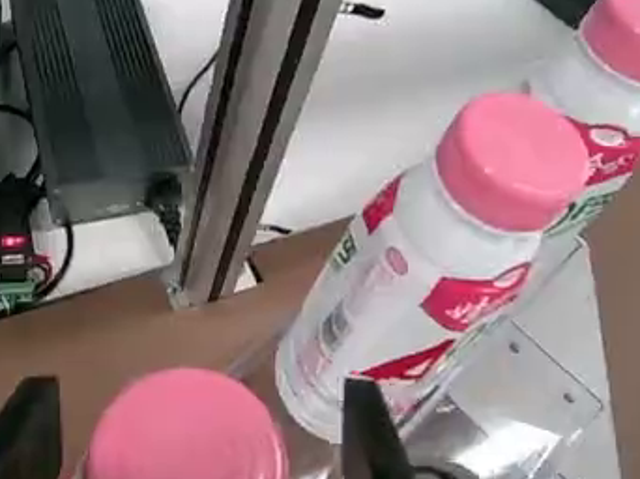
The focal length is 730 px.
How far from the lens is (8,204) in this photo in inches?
22.28

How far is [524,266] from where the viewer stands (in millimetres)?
240

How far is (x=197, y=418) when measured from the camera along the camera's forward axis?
0.474 ft

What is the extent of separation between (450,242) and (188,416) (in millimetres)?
109

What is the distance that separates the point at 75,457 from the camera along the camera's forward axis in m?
0.501

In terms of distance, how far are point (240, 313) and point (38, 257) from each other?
0.170 m

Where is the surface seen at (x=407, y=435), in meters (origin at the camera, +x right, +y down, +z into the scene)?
(0.060, 0.138, 0.542)

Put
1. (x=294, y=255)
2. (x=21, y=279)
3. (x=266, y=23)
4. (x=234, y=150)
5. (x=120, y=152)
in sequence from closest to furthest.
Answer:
(x=266, y=23), (x=234, y=150), (x=21, y=279), (x=120, y=152), (x=294, y=255)

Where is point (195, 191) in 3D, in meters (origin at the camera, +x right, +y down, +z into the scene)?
(-0.084, -0.032, 0.481)

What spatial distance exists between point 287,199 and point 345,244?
390 millimetres

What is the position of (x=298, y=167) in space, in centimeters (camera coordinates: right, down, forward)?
(-2.2, -6.9, 68.5)

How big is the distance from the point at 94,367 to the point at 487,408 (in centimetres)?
28.5

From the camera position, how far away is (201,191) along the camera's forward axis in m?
0.475

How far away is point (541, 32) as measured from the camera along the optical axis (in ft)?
2.904

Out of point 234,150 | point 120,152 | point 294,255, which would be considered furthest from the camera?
point 294,255

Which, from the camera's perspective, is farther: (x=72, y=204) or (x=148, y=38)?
(x=148, y=38)

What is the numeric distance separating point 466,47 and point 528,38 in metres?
0.089

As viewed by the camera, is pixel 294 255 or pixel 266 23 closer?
pixel 266 23

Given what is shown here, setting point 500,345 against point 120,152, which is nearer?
point 500,345

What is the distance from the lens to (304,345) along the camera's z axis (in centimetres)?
31.7

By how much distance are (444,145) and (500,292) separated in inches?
2.13

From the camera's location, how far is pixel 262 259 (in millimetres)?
618

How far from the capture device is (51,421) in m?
0.142
